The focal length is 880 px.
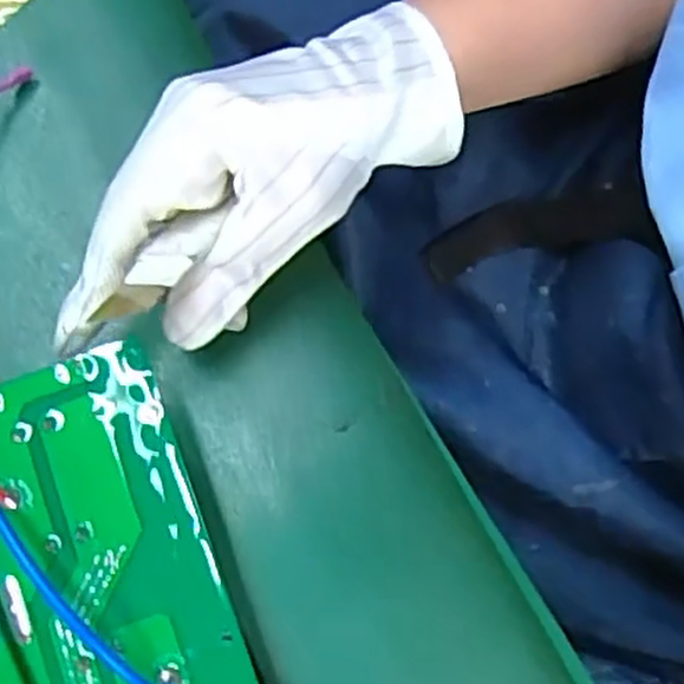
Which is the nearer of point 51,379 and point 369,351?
point 51,379

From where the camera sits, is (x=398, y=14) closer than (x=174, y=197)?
No

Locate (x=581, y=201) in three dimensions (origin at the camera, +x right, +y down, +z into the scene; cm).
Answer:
(12.3, -7.3, 46.1)

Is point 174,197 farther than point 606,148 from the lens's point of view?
No

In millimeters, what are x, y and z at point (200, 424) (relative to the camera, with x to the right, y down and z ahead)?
(-54, 31, 329)

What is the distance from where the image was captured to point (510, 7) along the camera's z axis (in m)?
0.342

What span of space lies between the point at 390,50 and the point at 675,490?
27.1 cm

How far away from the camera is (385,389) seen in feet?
1.111

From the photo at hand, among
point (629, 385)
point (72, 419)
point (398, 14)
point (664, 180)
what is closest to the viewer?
point (72, 419)

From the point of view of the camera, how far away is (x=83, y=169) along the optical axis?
0.347 metres

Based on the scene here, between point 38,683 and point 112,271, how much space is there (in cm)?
12.9

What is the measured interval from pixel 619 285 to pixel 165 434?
0.251m

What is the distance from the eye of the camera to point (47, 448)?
0.273m

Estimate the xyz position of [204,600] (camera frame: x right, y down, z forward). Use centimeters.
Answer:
(-4.2, 7.9, 26.8)

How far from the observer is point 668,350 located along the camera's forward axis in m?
0.411

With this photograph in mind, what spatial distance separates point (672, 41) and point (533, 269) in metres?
0.152

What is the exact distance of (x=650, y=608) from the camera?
0.470 metres

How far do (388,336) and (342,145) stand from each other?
0.160 metres

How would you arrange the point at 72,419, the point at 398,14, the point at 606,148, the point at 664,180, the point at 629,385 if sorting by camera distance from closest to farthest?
the point at 72,419
the point at 398,14
the point at 664,180
the point at 629,385
the point at 606,148

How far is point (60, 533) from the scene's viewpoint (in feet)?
0.880

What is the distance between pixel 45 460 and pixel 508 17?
0.239 m

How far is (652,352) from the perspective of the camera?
414mm

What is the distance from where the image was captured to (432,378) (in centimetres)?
43.5
